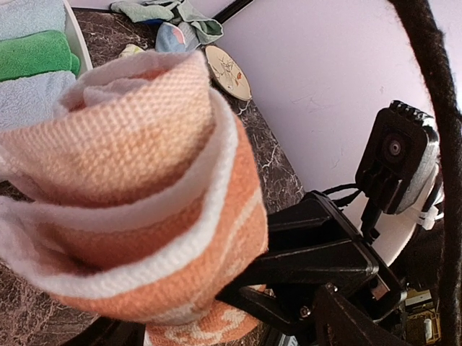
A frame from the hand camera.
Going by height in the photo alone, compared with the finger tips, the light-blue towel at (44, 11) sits higher.
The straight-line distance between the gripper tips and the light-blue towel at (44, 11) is 13.6 inches.
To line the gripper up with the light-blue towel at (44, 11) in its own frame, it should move 8.6 inches to the left and 7.3 inches up.
